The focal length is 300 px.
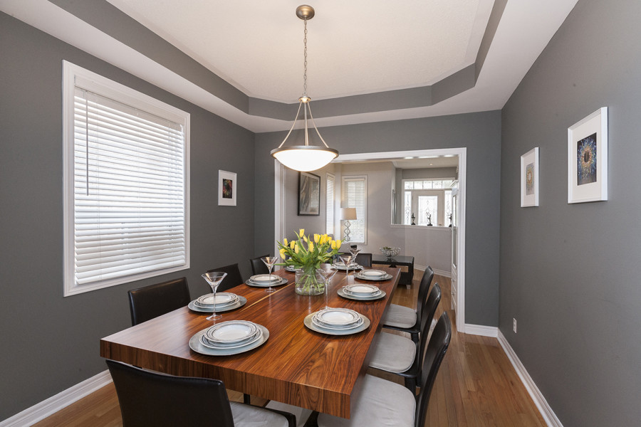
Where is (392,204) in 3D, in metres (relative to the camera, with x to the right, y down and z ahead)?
(1.72, -0.21, 7.20)

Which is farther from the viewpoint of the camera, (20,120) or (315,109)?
(315,109)

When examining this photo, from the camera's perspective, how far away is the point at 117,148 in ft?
7.73

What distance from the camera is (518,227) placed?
2607mm

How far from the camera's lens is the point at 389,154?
3613mm

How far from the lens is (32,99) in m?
1.83

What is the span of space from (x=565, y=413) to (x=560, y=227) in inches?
41.7

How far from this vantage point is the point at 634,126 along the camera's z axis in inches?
45.0

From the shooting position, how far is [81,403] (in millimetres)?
2061

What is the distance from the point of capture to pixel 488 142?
3260 mm

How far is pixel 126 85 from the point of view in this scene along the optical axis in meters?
2.40

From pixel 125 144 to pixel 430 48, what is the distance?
2.57 meters

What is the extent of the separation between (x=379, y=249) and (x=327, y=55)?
5309 millimetres

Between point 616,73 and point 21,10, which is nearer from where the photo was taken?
point 616,73

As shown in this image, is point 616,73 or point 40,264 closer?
point 616,73

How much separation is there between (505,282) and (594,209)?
1790 millimetres

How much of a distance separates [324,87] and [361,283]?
2.11 metres

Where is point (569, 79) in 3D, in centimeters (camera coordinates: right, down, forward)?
(139, -75, 168)

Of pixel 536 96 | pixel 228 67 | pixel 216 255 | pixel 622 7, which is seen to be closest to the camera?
pixel 622 7

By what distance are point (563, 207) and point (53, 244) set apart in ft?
10.4

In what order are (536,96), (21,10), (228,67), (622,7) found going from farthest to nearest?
(228,67) > (536,96) > (21,10) > (622,7)

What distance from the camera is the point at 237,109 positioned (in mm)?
3299

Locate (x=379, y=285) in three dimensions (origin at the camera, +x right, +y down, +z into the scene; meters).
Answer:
(0.44, 0.53, 2.21)
